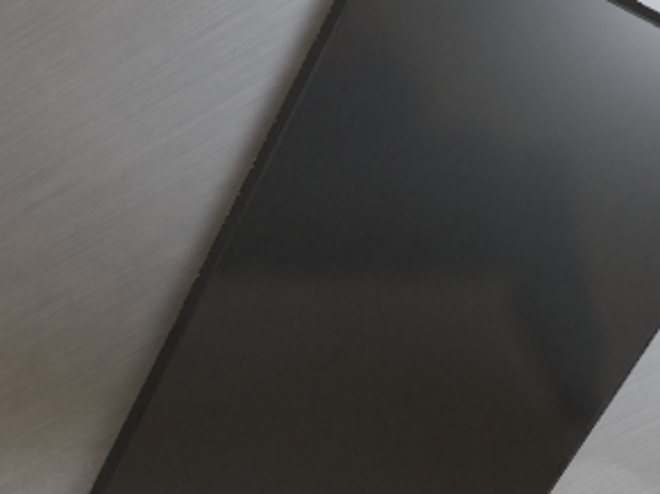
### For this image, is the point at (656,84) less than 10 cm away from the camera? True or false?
false

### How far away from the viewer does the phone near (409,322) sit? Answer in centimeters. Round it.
14 cm

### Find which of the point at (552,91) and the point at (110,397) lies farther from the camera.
the point at (110,397)

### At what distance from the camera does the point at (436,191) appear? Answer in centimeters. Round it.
14 cm

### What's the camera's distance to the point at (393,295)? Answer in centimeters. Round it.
14 cm

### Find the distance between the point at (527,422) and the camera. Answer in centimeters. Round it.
15 cm

